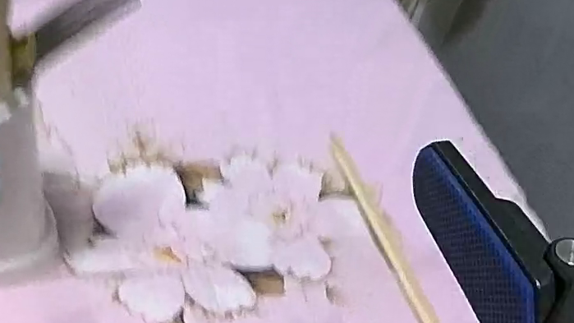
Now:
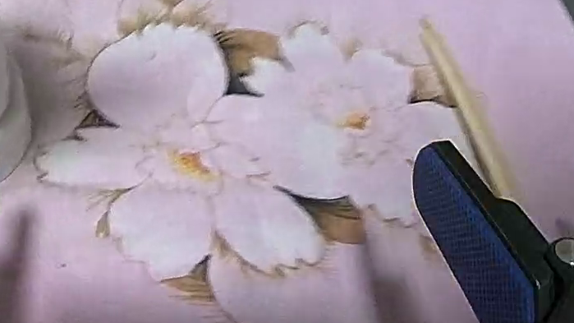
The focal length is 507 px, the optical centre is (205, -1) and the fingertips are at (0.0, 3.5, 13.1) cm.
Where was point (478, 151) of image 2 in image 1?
[375, 236]
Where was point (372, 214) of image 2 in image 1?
[290, 276]
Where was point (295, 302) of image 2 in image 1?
out of view
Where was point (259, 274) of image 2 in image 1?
[216, 317]
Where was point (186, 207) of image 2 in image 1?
[166, 280]
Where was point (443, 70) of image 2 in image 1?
[345, 171]
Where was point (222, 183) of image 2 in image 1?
[187, 264]
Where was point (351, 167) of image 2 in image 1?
[275, 246]
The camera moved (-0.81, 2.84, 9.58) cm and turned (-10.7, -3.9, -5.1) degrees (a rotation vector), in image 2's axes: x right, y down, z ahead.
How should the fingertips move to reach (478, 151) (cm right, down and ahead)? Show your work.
Same point in image 1: (375, 236)
Lens distortion: too large to triangulate
Depth ≈ 18.9 cm
Right of the camera ≈ 11.8 cm
Down from the camera ≈ 6.6 cm
Offset = (right, down, depth) - fingertips = (11.8, 6.6, 18.9) - (0.0, 3.5, 13.1) = (11.8, 3.1, 5.8) cm
Would the fingertips close on that exact spot? no
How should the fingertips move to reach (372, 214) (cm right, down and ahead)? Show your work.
Same point in image 1: (290, 276)
Lens distortion: too large to triangulate
Depth ≈ 16.0 cm
Right of the camera ≈ 5.9 cm
Down from the camera ≈ 7.6 cm
Offset = (right, down, depth) - fingertips = (5.9, 7.6, 16.0) - (0.0, 3.5, 13.1) = (5.9, 4.1, 2.9) cm
Would the fingertips close on that exact spot? no
